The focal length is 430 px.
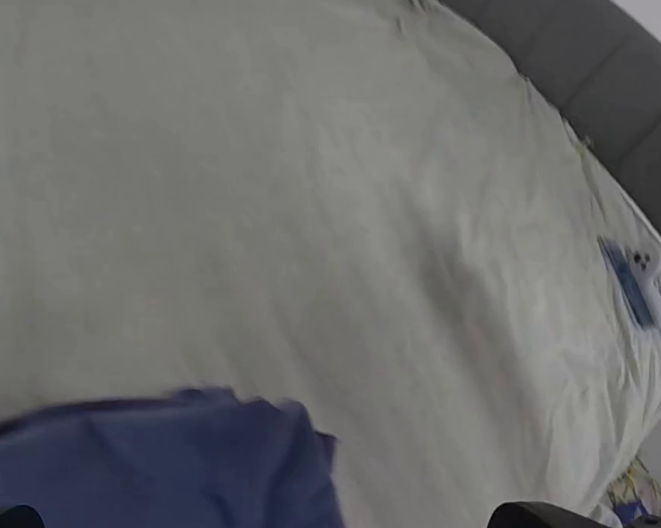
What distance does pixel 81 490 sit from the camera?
166 millimetres

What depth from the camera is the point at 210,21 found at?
1.603ft

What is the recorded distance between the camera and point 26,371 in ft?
0.63

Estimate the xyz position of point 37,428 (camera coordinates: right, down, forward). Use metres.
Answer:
(-0.147, 0.083, 0.175)

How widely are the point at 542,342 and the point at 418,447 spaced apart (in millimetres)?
207

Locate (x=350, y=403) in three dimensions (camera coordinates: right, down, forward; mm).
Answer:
(15, 92, 279)

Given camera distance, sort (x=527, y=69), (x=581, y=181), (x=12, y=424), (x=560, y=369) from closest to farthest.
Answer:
(x=12, y=424), (x=560, y=369), (x=581, y=181), (x=527, y=69)

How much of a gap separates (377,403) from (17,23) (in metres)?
0.53

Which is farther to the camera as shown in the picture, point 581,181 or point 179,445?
point 581,181

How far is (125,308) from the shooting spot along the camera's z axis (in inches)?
9.51

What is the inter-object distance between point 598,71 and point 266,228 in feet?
2.57

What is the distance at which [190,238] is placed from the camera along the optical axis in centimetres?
29.1

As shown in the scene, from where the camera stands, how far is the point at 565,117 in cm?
78.3

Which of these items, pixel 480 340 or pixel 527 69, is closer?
pixel 480 340

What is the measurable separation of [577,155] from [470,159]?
354 mm

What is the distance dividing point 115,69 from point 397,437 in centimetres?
40.6

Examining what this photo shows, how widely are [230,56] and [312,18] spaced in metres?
0.23

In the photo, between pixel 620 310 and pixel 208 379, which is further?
pixel 620 310

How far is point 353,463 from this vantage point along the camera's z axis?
25.6cm

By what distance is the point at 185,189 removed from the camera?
1.027 ft

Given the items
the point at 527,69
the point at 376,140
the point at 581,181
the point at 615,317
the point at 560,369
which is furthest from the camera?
the point at 527,69

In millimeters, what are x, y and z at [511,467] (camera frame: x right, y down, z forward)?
(152, 161, 311)

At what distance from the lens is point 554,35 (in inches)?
30.25
